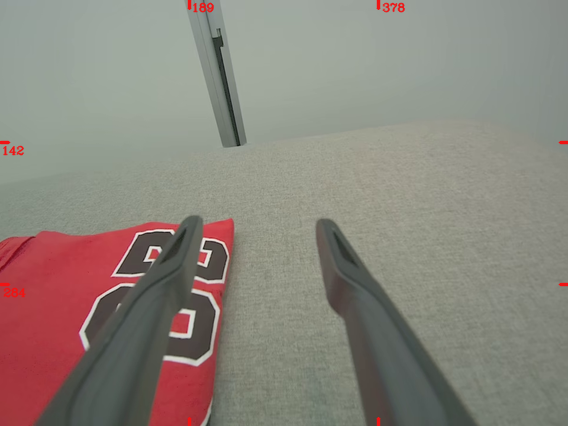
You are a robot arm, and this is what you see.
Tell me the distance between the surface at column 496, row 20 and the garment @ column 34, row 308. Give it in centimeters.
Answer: That's roughly 82.8 cm.
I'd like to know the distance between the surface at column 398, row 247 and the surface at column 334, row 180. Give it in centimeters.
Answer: Just about 10.4 cm.
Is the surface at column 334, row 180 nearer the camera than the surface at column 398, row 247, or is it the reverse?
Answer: Going with the surface at column 398, row 247.
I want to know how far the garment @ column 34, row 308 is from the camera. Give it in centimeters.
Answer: That's 17.0 cm.
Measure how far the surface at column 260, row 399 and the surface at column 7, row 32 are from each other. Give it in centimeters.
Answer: Just about 86.0 cm.
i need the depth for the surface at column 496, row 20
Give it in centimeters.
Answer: About 56.8 cm.
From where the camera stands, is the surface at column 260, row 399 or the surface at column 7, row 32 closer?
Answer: That would be the surface at column 260, row 399.
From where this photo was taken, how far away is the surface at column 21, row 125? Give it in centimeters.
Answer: Roughly 66.7 cm from the viewpoint.
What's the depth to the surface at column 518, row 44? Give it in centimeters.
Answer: Close to 59.3 cm.
